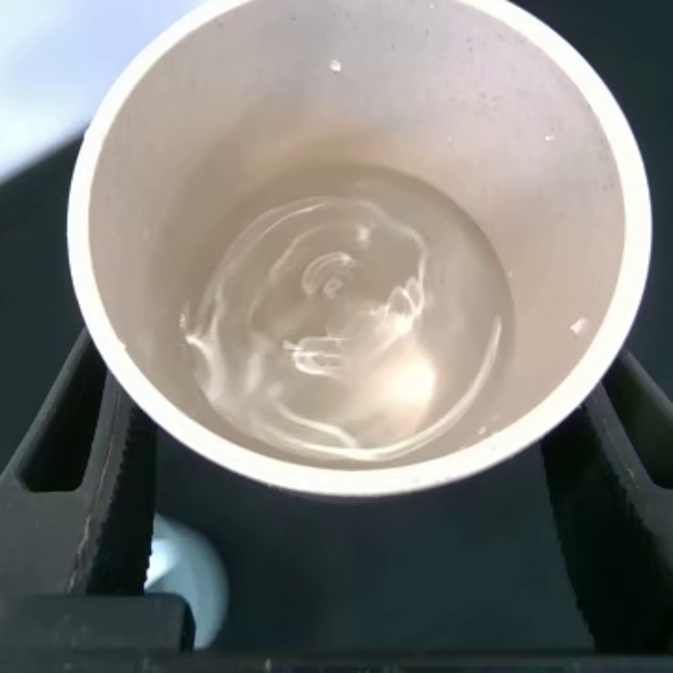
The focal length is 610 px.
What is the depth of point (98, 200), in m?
0.085
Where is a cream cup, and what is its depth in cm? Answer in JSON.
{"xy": [356, 113], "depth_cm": 11.4}
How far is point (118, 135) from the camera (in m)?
0.089
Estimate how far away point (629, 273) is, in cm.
7.4
